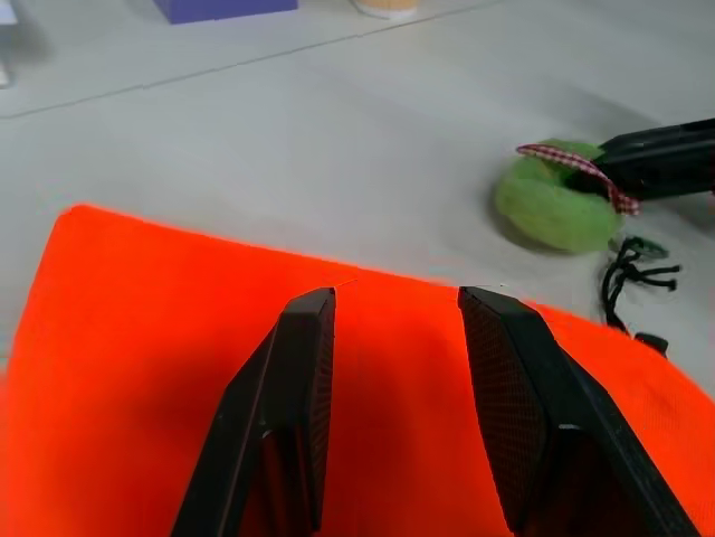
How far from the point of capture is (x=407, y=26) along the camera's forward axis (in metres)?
0.358

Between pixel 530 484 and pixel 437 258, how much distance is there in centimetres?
13.1

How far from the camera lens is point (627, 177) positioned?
19.8 cm

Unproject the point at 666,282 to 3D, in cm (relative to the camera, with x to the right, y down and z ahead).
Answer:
(13.8, 0.5, 19.6)

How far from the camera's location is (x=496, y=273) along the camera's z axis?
19.1 cm

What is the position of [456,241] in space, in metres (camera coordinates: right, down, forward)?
(0.045, -0.013, 0.201)

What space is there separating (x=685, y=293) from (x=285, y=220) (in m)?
0.180

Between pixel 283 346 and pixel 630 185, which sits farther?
pixel 630 185

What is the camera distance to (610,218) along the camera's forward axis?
0.188 metres

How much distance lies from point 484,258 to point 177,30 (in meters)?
0.275

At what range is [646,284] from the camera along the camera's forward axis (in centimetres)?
19.5

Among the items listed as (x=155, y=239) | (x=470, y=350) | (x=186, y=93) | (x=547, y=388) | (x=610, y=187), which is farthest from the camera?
(x=186, y=93)

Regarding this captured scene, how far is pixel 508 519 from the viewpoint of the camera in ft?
0.235

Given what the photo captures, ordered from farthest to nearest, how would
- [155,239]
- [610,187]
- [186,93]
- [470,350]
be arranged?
1. [186,93]
2. [610,187]
3. [155,239]
4. [470,350]

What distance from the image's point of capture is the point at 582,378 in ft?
0.218

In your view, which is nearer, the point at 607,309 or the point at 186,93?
the point at 607,309

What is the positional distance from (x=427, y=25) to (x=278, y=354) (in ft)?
1.218

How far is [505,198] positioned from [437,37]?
0.215m

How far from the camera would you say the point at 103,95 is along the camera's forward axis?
9.96 inches

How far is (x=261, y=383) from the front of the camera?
66mm

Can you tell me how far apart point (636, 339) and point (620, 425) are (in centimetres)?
13.2

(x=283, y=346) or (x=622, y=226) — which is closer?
(x=283, y=346)

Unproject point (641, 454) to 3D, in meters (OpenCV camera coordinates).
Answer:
(0.040, 0.026, 0.061)
